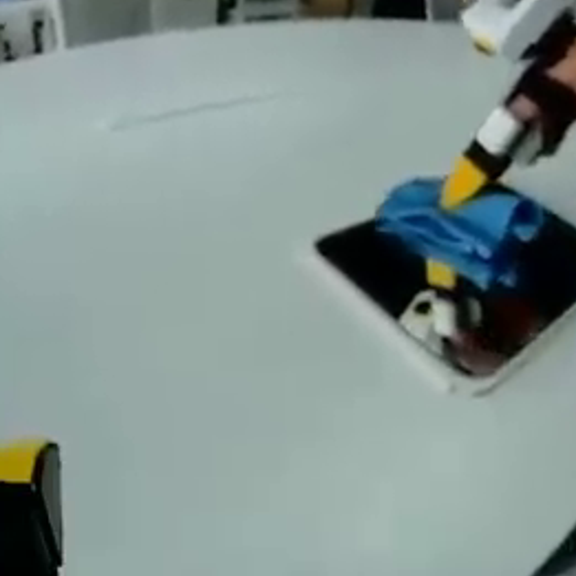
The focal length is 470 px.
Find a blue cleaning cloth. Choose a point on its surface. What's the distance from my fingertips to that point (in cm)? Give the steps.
Where the fingertips would meet: pixel (303, 423), depth ≈ 12.4 cm
Blue cleaning cloth: pixel (480, 237), depth ≈ 32.7 cm
Forward = object depth - fingertip depth = 32.7 - 12.4 = 20.3 cm
Right of the fingertips ≈ 12.5 cm
Down from the fingertips ≈ -5.4 cm
Straight-line distance = √(forward² + right² + down²) = √(20.3² + 12.5² + (-5.4)²) = 24.4 cm
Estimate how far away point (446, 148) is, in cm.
53.2
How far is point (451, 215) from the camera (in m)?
0.352
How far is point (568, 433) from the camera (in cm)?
22.2
